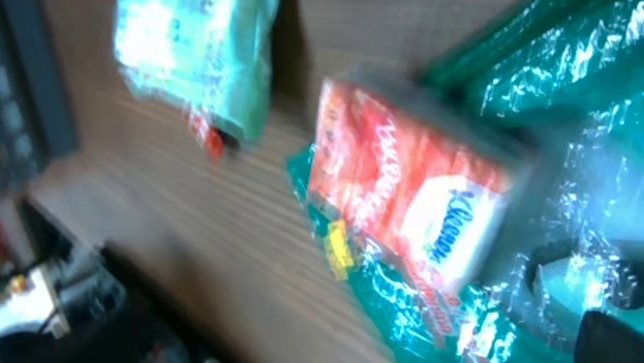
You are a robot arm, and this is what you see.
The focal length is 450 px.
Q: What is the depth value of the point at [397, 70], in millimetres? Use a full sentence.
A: The point at [397, 70] has a depth from the camera of 175 mm.
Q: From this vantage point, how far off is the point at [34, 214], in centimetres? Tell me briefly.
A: The point at [34, 214] is at a depth of 182.5 cm.
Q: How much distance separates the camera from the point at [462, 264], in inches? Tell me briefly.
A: The point at [462, 264] is at a depth of 5.3 in.
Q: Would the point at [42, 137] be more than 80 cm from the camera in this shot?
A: no
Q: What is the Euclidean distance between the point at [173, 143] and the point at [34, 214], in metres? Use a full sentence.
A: The actual distance between the point at [173, 143] and the point at [34, 214] is close to 1.784 m.
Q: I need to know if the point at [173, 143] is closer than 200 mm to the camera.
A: no
